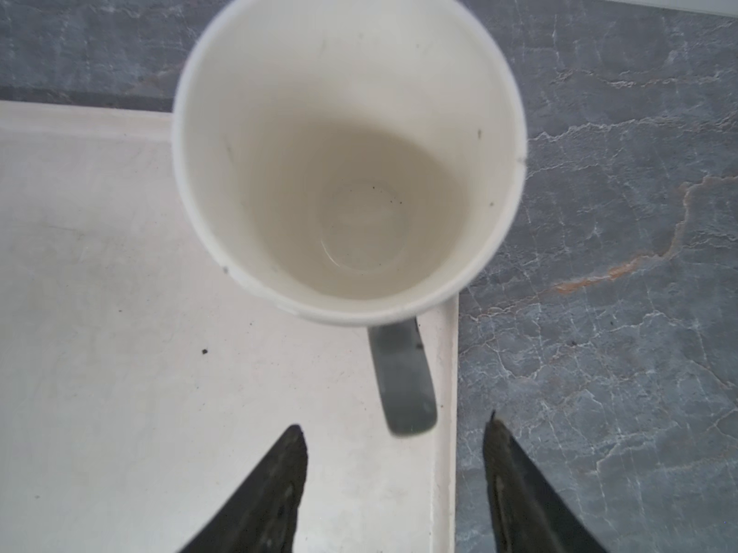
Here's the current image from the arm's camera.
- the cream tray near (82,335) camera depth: 0.171 metres
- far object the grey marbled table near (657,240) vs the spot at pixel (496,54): The grey marbled table near (657,240)
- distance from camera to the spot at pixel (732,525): 0.165 metres
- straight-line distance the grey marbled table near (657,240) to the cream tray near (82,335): 0.321 metres
